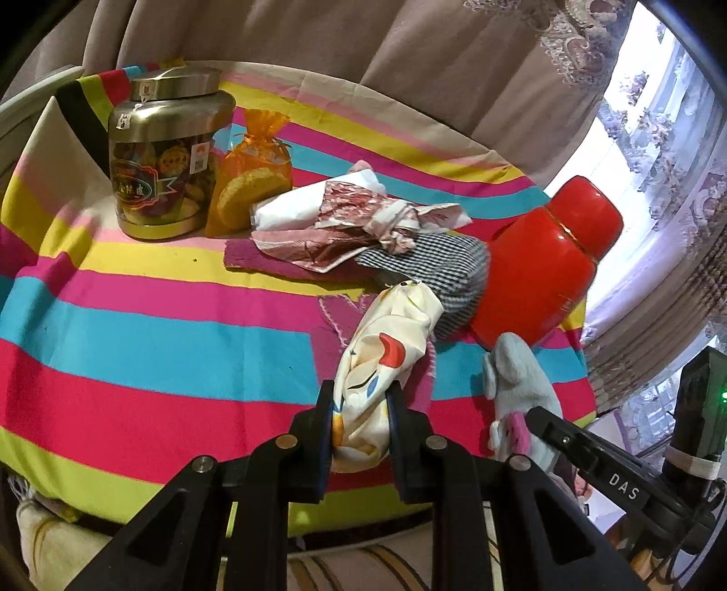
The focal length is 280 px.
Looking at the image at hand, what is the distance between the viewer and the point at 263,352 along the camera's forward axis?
0.698 feet

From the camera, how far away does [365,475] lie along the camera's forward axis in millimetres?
182

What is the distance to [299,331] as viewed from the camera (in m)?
0.237

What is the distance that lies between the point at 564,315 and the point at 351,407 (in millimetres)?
279

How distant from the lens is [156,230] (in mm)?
222

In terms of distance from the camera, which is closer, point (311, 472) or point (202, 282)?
point (311, 472)

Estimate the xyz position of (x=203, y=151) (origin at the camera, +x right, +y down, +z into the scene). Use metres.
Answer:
(-0.141, -0.147, 0.196)

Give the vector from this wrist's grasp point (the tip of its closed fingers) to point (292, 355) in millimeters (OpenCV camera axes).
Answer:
(-53, -1, 89)

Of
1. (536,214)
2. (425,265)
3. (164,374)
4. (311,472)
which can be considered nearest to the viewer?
(311,472)

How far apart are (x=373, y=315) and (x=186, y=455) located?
0.153 m

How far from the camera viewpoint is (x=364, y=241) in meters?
0.246

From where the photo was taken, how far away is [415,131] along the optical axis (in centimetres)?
49.3

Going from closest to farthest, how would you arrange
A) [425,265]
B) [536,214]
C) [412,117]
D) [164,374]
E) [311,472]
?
1. [311,472]
2. [164,374]
3. [425,265]
4. [536,214]
5. [412,117]

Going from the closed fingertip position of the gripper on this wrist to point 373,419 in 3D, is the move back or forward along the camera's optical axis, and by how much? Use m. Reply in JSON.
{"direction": "back", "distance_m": 0.026}

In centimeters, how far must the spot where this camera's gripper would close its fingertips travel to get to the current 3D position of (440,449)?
6.2

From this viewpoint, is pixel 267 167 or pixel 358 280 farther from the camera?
pixel 358 280

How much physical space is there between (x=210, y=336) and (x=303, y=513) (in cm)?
15.0

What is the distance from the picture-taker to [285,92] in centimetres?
38.4

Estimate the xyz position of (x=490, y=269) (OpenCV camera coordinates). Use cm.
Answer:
(14.7, -4.8, 28.6)

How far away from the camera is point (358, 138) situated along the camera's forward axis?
0.481 metres

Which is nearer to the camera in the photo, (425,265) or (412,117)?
(425,265)

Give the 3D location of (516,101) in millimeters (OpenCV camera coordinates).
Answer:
(357, -478, 421)

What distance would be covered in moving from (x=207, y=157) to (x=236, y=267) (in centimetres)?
11.3

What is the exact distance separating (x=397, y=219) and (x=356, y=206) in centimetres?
3.7

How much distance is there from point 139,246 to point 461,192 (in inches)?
24.56

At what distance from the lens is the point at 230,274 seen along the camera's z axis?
0.244 metres

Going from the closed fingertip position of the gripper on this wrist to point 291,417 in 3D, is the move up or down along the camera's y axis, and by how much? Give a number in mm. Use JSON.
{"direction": "down", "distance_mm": 40}
